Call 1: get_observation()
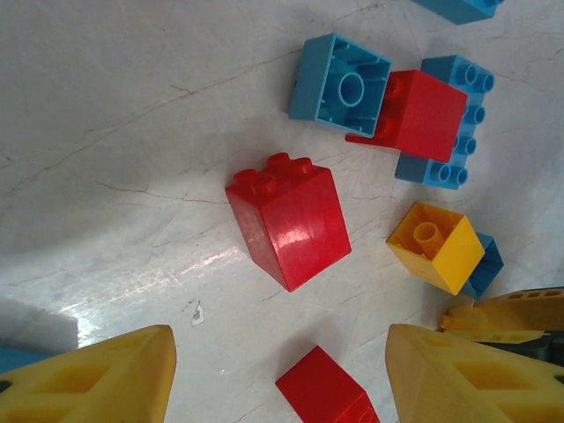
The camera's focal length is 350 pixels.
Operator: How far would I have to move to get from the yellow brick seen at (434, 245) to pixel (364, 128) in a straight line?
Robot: About 7.9 cm, straight-line.
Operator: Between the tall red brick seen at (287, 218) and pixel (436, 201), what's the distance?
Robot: Somewhere around 13.4 cm.
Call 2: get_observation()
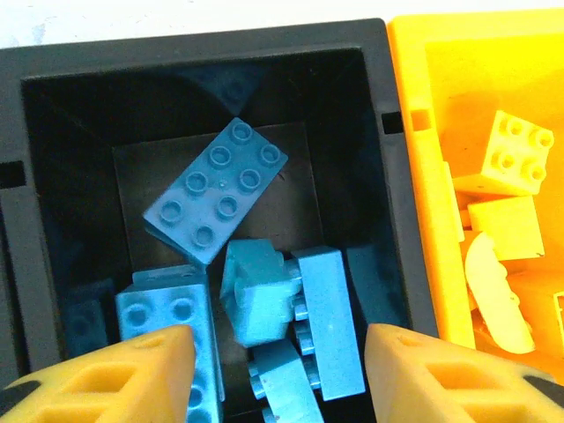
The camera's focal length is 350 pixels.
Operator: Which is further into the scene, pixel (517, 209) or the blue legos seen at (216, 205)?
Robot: Pixel (517, 209) sits farther back.
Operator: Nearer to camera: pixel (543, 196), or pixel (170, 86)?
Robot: The closer one is pixel (170, 86).
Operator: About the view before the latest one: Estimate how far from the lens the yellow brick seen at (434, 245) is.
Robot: About 18.1 cm.
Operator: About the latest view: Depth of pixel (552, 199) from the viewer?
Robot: Its depth is about 17.3 cm.
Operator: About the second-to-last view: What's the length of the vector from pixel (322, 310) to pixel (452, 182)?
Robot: Around 9.8 cm.
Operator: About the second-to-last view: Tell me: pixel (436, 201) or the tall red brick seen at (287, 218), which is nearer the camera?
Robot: The tall red brick seen at (287, 218) is closest.
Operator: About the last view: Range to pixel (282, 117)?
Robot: 16.9 cm, roughly.
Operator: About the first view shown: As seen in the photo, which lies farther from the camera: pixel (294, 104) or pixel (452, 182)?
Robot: Pixel (452, 182), it's more distant.
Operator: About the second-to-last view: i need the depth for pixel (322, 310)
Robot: Roughly 18.9 cm.
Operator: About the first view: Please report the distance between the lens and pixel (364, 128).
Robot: I'd say 14.5 cm.
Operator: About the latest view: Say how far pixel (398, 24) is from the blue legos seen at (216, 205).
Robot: They're about 9.2 cm apart.
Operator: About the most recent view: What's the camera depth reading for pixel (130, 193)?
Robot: 16.6 cm or so.
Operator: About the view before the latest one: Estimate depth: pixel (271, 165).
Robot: Roughly 13.8 cm from the viewpoint.
